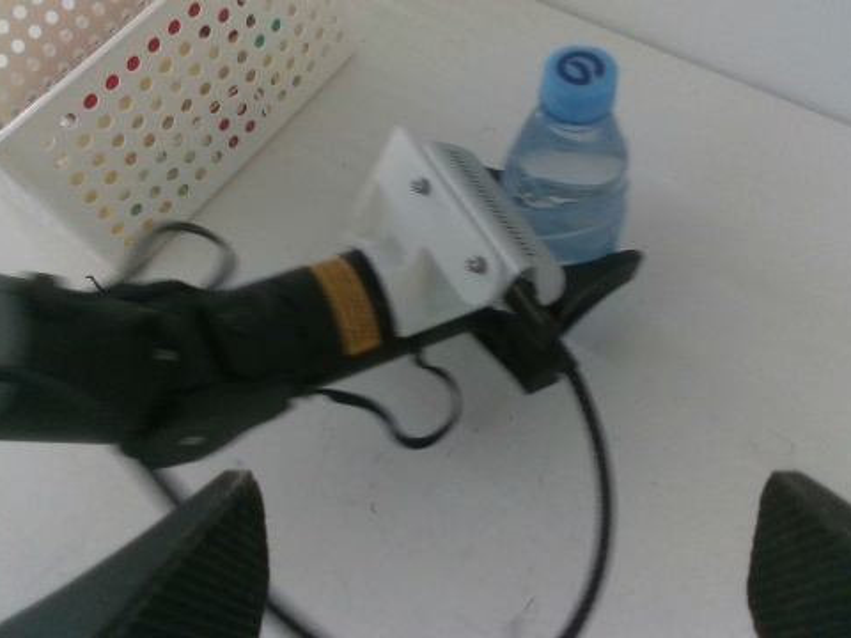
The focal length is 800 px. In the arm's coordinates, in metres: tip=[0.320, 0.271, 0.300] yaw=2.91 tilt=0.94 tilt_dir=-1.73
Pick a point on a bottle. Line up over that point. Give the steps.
Bottle: at (564, 171)
Spot straight below the gripper: below the picture
Error right in the picture ≈ 0.024 m
Error up in the picture ≈ 0.212 m
Picture right, in the arm's axes = (cos(yaw), sin(yaw)) = (cos(2.91), sin(2.91)) = (-0.973, 0.230)
Picture up, in the arm's axes = (-sin(yaw), cos(yaw)) = (-0.230, -0.973)
Move = error right × picture right + error up × picture up = 0.024 × (-0.973, 0.230) + 0.212 × (-0.230, -0.973) = (-0.072, -0.201) m
Target = tip + move = (0.320, 0.271) + (-0.072, -0.201) = (0.248, 0.070) m
Length of the move = √((-0.072)² + (-0.201)²) = 0.214 m
Lined up already (within 0.02 m)? 0.214 ≥ 0.02, so no
